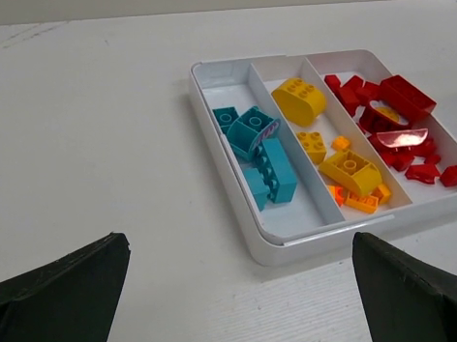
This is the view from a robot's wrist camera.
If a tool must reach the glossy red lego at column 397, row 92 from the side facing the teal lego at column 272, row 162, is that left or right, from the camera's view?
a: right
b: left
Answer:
b
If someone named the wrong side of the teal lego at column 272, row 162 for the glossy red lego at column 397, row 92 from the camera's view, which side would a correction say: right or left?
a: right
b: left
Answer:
a
